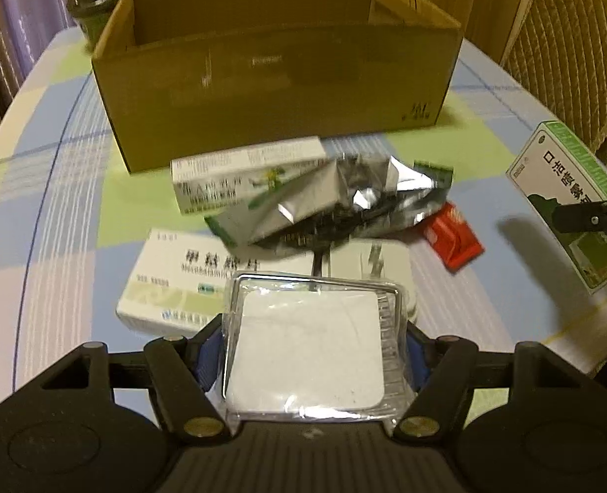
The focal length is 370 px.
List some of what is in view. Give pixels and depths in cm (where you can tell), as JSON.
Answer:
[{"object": "open cardboard box", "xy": [270, 71], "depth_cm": 28.1}, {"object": "foil pouch", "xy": [339, 209], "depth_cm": 25.7}, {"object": "clear plastic packet", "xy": [309, 348]}]

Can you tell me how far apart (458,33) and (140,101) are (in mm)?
297

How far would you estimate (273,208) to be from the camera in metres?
0.248

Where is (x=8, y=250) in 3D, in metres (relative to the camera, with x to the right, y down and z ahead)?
(-0.278, 0.007, 0.267)

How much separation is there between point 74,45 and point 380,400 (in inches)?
29.20

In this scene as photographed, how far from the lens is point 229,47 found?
252mm

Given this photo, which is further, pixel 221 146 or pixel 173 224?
pixel 221 146

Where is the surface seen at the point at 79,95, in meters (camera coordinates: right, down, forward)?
(-0.314, -0.207, 0.417)

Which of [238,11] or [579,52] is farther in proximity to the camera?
[579,52]

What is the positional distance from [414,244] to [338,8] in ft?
1.189

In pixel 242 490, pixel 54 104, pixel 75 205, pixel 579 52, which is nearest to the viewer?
pixel 242 490

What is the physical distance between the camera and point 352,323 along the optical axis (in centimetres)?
13.7

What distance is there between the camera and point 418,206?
27.0cm

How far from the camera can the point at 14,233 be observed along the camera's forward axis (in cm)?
27.9

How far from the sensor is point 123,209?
0.301 m

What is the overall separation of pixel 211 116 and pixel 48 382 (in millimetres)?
276

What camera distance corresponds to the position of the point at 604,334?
23.9cm

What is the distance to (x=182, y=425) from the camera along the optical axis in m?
0.062
